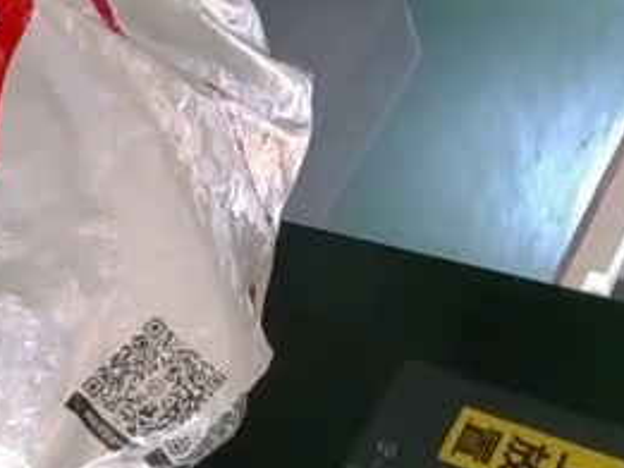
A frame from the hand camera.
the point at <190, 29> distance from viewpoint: 28.5 cm.
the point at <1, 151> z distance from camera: 23.0 cm.
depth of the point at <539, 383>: 36.8 cm.
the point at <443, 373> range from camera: 38.0 cm.
